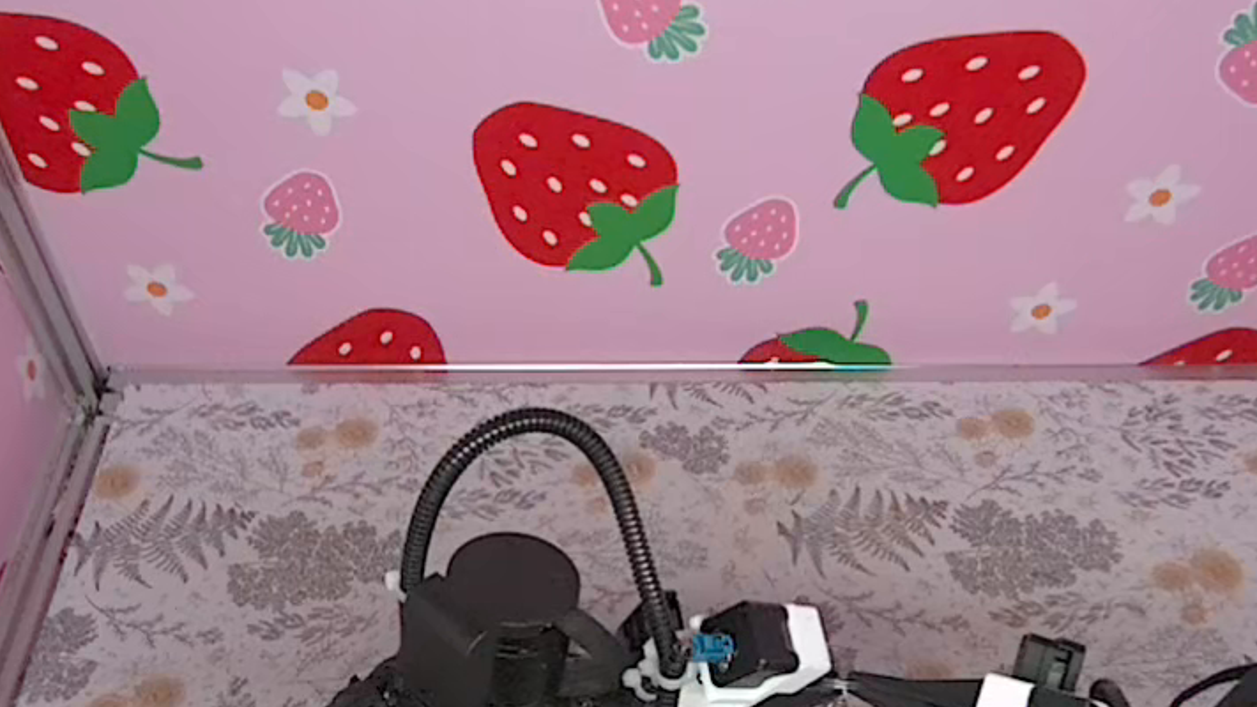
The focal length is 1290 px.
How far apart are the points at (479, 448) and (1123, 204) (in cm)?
84.1
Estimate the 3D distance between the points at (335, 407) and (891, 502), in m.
0.523
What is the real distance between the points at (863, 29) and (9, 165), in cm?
71.4
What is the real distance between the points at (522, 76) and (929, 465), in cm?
49.2
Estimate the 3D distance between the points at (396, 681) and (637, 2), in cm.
64.5
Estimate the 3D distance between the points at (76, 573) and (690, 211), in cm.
61.4
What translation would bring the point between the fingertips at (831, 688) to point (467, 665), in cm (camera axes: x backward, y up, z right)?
14.3, 3.0, -16.8
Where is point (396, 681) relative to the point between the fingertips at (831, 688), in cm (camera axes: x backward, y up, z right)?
10.2, 1.8, -20.4
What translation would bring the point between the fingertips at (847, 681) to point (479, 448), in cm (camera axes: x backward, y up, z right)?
15.6, 11.2, -16.8
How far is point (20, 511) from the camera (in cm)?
118.6
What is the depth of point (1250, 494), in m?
1.161
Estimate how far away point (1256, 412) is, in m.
1.217
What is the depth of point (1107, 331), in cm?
125.1
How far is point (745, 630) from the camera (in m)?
0.540
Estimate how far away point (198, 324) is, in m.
1.235
